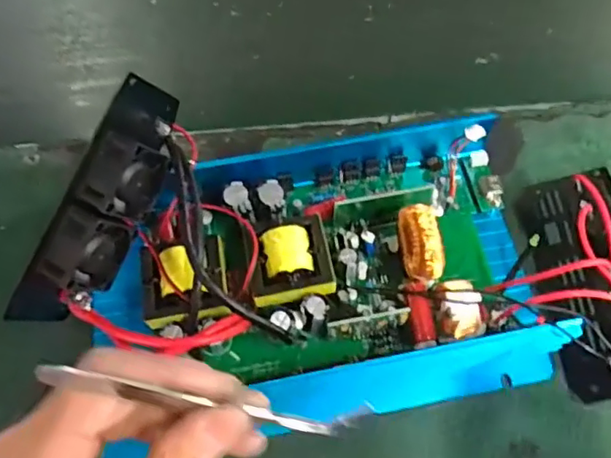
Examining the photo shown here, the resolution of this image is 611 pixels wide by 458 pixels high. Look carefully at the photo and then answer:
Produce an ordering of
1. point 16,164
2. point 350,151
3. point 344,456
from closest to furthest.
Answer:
point 344,456
point 350,151
point 16,164

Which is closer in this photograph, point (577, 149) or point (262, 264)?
point (262, 264)

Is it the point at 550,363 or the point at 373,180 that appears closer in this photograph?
the point at 550,363

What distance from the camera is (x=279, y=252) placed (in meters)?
0.312

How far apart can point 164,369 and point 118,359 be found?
0.016 meters

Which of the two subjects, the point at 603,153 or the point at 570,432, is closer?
the point at 570,432

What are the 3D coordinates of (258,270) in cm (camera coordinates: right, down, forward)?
(-2.6, 2.3, 30.9)

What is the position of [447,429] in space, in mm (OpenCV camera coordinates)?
(80, 113, 309)

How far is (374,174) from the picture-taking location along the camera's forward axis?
358mm

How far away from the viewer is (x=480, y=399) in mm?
318

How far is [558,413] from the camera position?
0.315m

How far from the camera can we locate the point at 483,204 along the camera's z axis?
0.357 m

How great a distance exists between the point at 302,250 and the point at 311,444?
0.108 metres

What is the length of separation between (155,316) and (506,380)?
0.204 metres

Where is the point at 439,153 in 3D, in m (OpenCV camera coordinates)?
(0.087, -0.049, 0.359)

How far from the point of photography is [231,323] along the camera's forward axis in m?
0.298

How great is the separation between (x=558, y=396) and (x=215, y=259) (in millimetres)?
215

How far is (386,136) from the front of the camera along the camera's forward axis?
357mm

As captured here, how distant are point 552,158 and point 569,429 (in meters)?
0.182

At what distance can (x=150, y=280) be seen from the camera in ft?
1.029

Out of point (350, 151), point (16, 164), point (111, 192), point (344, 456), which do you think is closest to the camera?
point (111, 192)

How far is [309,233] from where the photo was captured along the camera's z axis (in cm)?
32.3

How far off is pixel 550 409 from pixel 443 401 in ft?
0.205
